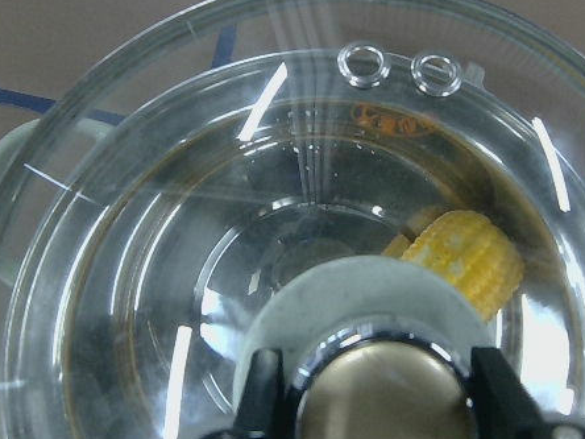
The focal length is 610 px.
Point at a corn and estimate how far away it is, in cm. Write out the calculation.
Pixel: (468, 252)
Edge pixels: (428, 227), (514, 290)
Size in the image = sqrt((514 - 428)^2 + (290 - 227)^2) = 107 px
Actual size: about 3.9 cm
Distance = focal length * actual size / size in the image = 610 * 3.9 / 107 = 22.2 cm
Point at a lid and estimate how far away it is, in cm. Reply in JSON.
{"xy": [567, 186], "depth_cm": 20.9}
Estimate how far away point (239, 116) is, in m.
0.201
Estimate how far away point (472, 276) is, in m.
0.234
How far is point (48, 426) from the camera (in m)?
0.189
